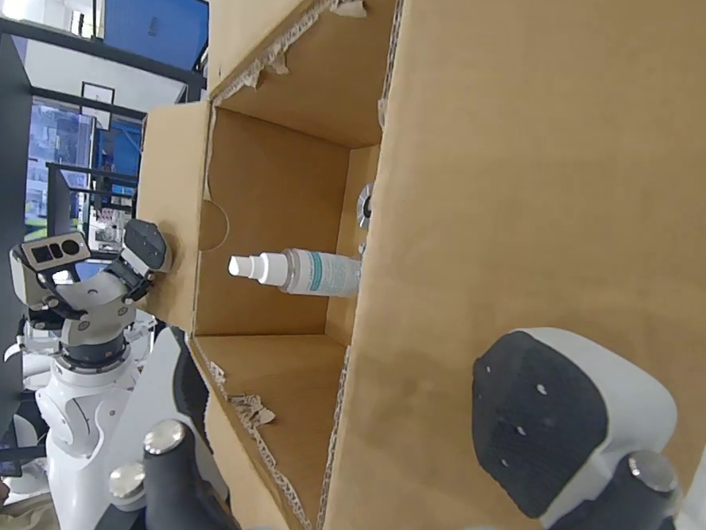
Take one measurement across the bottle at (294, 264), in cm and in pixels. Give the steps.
Real span ≈ 3.9 cm
Edges: (291, 293), (296, 248)
Span in pixels = √((296 - 291)² + (293 - 248)²) = 45 px
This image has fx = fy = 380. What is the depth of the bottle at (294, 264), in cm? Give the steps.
Distance from the camera = focal length · real span / span in pixels = 380 · 3.9 / 45 = 32.9 cm
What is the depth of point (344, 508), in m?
0.143
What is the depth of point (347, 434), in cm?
13.8
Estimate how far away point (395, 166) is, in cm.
12.2
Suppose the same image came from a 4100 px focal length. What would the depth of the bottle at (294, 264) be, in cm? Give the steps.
Distance from the camera = focal length · real span / span in pixels = 4100 · 3.9 / 45 = 355.3 cm
